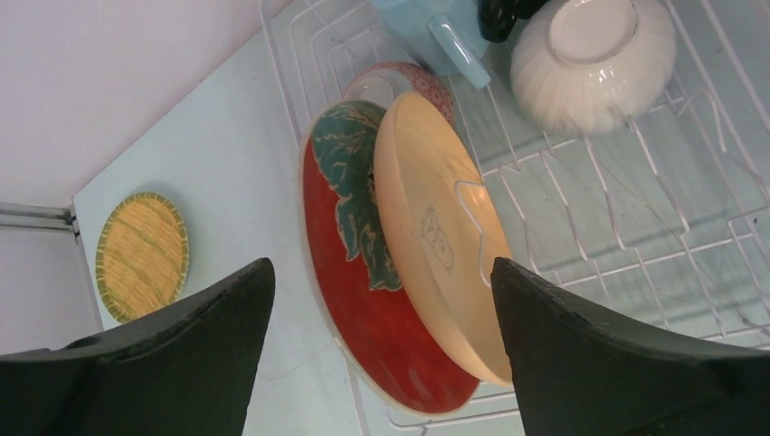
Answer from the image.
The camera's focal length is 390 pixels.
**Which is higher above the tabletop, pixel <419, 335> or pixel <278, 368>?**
pixel <419, 335>

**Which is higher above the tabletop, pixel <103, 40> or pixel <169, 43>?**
pixel <103, 40>

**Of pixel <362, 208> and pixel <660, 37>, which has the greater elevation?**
pixel <362, 208>

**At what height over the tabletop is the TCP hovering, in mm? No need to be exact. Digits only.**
233

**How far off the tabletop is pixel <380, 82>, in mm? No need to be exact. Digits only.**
84

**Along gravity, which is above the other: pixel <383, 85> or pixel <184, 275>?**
pixel <383, 85>

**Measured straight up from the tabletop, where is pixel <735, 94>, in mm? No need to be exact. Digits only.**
0

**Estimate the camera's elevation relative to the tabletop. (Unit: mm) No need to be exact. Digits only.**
371

